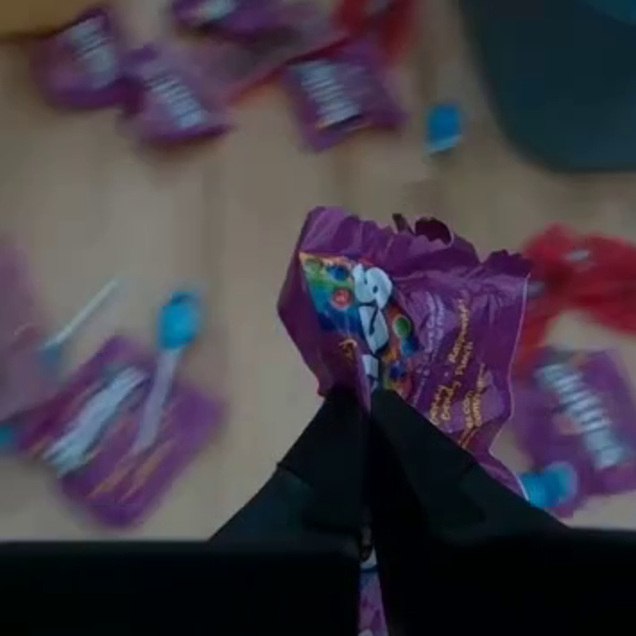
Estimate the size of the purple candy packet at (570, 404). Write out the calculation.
Real size: about 7.7 cm
Edges: (545, 350), (612, 493)
Size in pixels = sqrt((612 - 545)^2 + (493 - 350)^2) = 158 px
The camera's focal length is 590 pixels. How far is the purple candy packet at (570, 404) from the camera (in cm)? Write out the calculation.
Distance from the camera = focal length * real size / size in pixels = 590 * 7.7 / 158 = 28.8 cm
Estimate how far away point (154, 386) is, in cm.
29.1
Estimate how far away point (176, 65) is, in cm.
37.8
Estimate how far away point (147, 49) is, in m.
0.381
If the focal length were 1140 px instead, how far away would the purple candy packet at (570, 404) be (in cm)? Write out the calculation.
Distance from the camera = focal length * real size / size in pixels = 1140 * 7.7 / 158 = 55.6 cm
